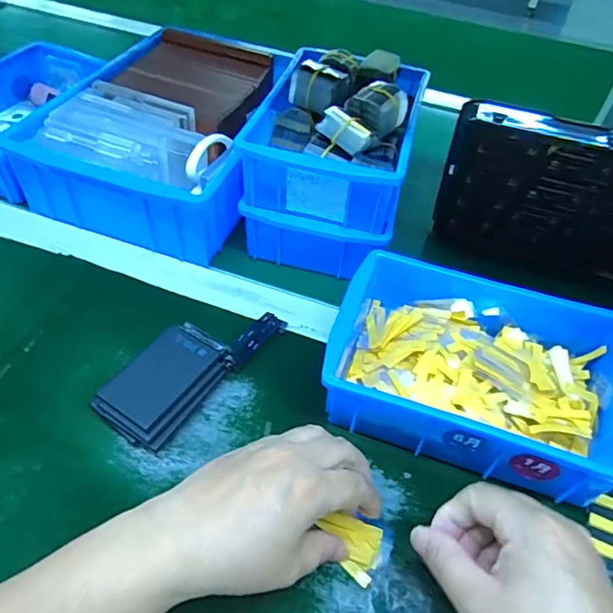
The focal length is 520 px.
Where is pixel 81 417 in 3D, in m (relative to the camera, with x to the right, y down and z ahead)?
(-0.159, 0.078, 0.366)

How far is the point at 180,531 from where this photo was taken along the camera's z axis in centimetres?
24.9

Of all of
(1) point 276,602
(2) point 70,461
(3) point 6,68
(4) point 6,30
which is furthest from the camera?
(4) point 6,30

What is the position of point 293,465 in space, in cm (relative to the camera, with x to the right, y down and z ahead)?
(-0.7, 8.6, 28.0)

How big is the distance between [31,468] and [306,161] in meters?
0.29

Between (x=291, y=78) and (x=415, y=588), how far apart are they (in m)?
0.41

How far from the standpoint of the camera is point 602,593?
0.22m

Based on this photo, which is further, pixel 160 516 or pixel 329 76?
pixel 329 76

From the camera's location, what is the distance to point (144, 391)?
1.170ft

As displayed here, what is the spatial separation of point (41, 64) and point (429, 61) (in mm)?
575

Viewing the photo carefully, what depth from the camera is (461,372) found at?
37.2 centimetres

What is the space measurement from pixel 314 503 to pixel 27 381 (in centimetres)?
24.4

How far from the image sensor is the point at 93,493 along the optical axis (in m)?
0.33

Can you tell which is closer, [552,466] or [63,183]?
[552,466]

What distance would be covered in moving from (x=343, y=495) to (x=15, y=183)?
0.43 m

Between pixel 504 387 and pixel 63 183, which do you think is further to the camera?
pixel 63 183

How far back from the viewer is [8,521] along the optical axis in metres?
0.32

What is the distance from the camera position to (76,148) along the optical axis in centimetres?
47.6

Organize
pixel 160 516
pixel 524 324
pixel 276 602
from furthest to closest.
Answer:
pixel 524 324 > pixel 276 602 > pixel 160 516

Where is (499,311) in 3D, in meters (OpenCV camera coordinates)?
(0.155, 0.004, 0.416)

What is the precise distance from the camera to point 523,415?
35.7cm

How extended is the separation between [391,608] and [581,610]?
0.12 m

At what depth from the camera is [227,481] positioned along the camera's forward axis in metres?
0.27
